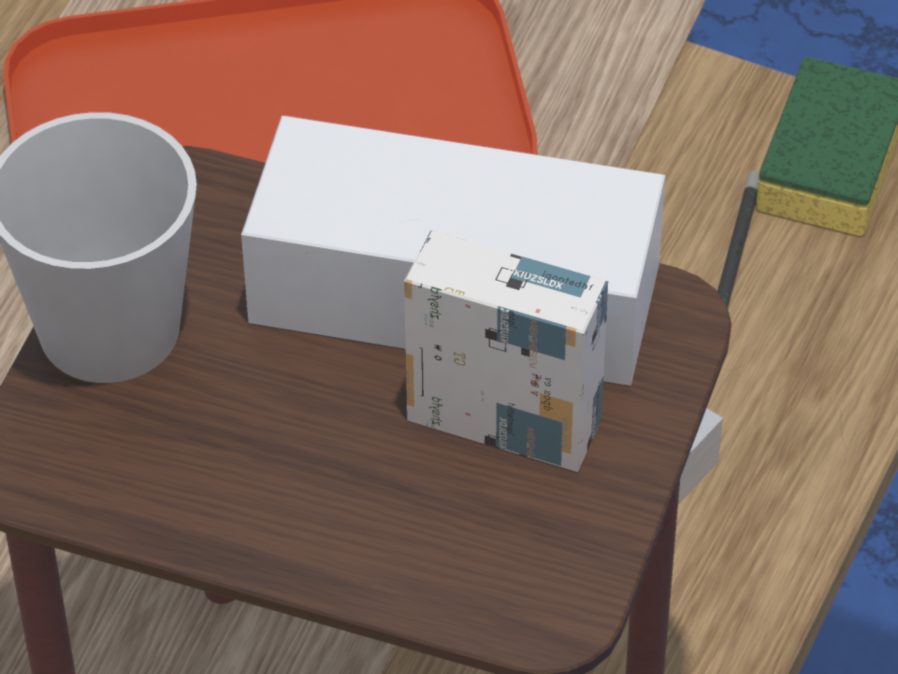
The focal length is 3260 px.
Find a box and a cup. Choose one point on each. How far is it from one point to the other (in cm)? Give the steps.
Box: pixel (504, 349), depth ≈ 119.7 cm
Cup: pixel (94, 216), depth ≈ 127.5 cm
Difference across the image ≈ 16.7 cm
Depth difference = 127.5 − 119.7 = 7.8 cm
Straight-line distance = √(difference across the image² + depth difference²) = √(16.7² + 7.8²) = 18.4 cm
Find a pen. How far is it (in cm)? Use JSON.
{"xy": [739, 237], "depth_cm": 168.9}
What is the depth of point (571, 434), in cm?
122.0
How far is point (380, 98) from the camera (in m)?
1.758
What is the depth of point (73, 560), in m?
1.568
